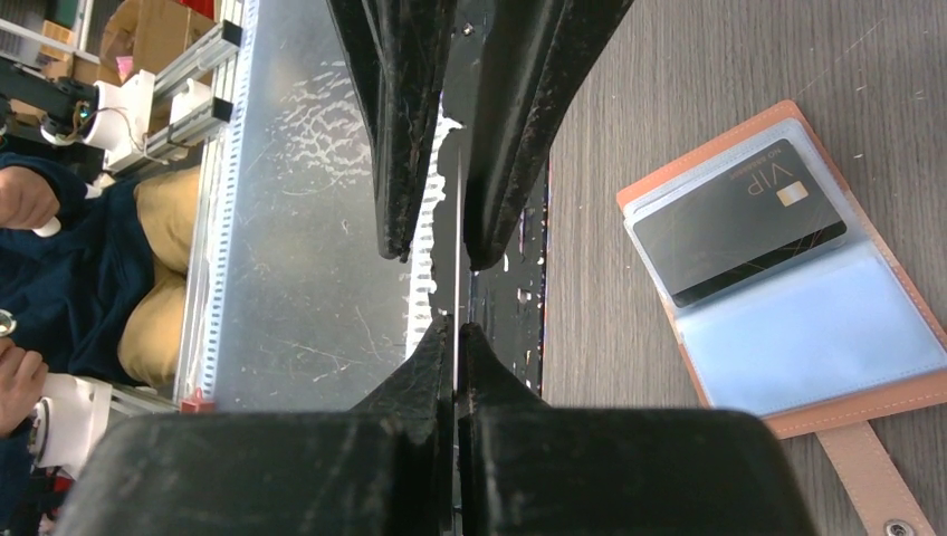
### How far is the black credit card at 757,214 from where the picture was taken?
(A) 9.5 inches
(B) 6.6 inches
A

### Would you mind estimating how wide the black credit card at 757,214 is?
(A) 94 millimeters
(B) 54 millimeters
B

